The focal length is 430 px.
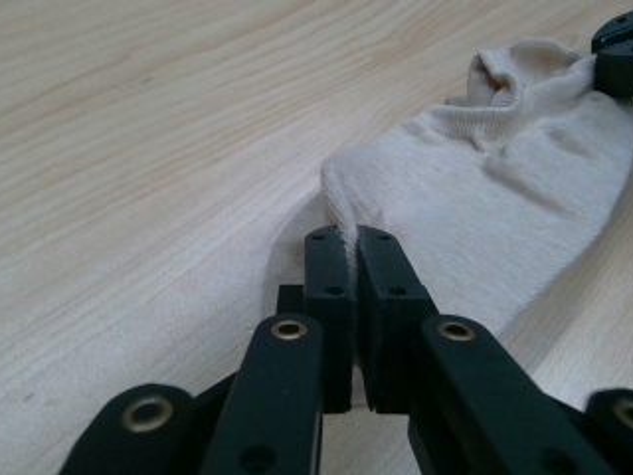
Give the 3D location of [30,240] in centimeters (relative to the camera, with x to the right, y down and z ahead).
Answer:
(-10.2, 0.1, 15.0)

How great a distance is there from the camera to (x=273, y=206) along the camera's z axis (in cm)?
17.2

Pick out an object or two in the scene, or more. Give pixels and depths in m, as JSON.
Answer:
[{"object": "sock", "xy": [501, 189], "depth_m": 0.152}]

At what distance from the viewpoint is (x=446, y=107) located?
17.2cm

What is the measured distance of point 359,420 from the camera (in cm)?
13.2

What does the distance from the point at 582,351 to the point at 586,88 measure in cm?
10.3

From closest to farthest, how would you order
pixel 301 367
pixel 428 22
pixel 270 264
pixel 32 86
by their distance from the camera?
pixel 301 367 → pixel 270 264 → pixel 32 86 → pixel 428 22

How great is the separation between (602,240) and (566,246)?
72 millimetres

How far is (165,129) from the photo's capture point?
18.7cm

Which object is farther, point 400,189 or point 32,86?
point 32,86

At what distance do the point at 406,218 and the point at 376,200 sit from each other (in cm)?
1.1

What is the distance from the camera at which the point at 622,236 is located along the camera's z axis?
18.9 cm

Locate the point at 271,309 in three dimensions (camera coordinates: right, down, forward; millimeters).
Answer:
(-15, 25, 148)

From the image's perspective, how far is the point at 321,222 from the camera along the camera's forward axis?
0.559ft

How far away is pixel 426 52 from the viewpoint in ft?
0.80

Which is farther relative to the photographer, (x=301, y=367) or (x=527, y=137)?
(x=527, y=137)

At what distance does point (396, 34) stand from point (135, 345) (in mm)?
217

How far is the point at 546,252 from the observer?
12.9cm
